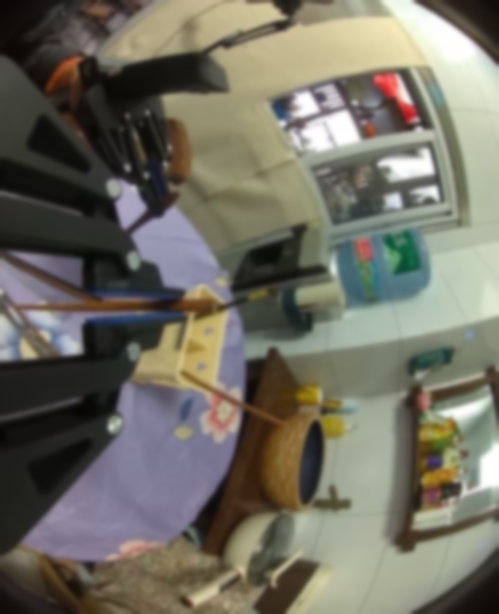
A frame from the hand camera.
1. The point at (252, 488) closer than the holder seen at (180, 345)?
no
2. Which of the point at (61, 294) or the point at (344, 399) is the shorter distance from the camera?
the point at (61, 294)
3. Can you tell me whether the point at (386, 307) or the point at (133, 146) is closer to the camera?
the point at (133, 146)
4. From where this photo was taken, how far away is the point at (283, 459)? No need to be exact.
577 mm
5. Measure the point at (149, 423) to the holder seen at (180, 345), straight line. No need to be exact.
201 mm
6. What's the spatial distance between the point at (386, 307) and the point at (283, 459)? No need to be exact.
711 mm
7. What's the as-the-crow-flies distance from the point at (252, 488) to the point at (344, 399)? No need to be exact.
684 mm
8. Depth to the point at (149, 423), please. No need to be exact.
367 mm
